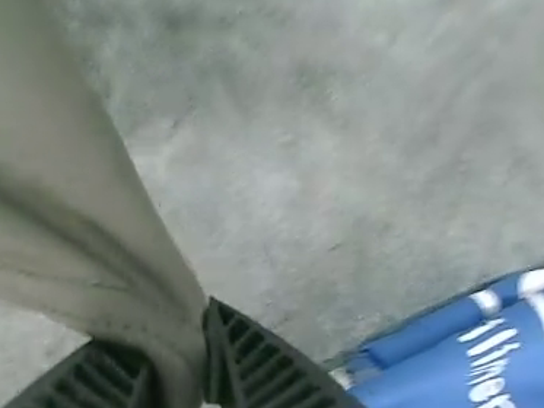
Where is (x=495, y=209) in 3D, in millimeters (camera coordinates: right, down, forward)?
(96, 2, 288)

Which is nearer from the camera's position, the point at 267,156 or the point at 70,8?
the point at 70,8

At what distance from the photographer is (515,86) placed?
0.277 meters

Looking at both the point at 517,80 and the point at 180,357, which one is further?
the point at 517,80

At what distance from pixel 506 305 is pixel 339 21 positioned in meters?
0.137

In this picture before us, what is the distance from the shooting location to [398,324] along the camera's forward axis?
0.955ft

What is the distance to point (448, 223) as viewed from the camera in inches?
11.20

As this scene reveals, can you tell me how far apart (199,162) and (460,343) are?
0.421 feet

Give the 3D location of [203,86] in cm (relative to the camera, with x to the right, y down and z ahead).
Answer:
(-2.6, -4.4, 24.7)

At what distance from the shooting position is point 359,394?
263mm

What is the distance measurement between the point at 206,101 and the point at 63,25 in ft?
0.189

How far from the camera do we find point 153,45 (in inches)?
9.44

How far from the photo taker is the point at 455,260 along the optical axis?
0.289 meters

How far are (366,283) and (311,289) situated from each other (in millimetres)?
24

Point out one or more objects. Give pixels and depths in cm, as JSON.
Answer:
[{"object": "blue shirt", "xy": [521, 397], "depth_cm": 29.3}]

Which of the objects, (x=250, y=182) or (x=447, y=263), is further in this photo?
(x=447, y=263)

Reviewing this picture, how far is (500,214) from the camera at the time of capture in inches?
11.40

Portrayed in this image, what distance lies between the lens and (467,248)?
28.9 centimetres
